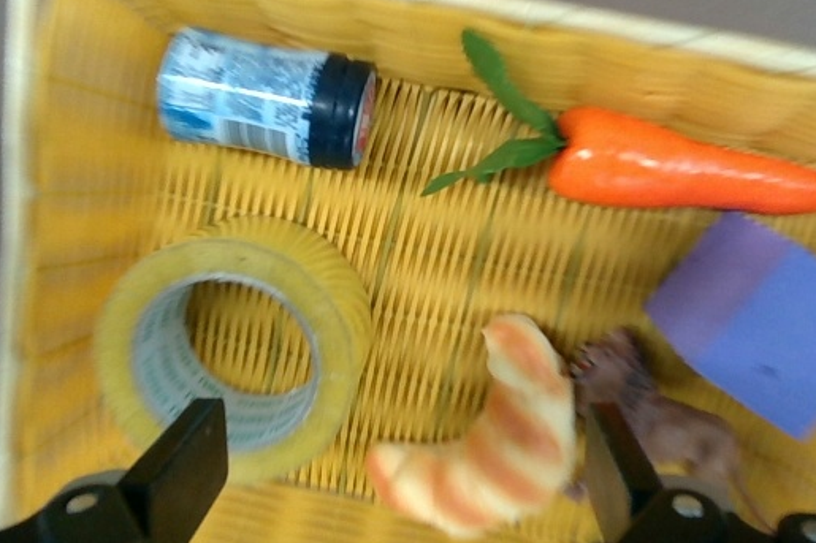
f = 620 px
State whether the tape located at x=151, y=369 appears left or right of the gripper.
Left.

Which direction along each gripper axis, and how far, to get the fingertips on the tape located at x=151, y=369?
123 mm to the left, then 32 mm down, then 108 mm forward.

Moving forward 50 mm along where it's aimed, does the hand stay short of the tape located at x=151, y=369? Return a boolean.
True

